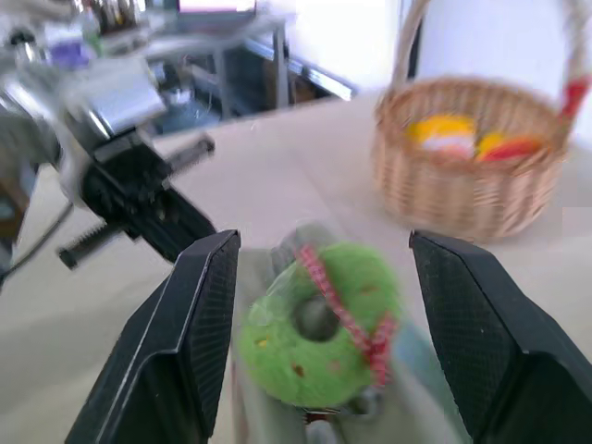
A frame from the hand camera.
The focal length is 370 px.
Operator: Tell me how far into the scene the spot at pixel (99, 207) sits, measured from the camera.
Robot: That's 0.226 m.
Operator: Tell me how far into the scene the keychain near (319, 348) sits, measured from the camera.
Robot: That's 0.129 m.
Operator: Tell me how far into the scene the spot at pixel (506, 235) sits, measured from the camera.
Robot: That's 0.389 m.
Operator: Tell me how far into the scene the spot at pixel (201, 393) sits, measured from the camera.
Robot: That's 0.065 m.
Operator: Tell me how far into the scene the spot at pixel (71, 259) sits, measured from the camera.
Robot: That's 0.210 m.
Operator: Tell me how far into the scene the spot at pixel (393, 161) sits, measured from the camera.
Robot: That's 0.389 m.
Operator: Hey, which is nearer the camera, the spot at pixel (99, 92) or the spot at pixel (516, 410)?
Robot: Pretty sure it's the spot at pixel (516, 410).
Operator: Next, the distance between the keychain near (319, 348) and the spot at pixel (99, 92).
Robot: About 0.176 m, straight-line.
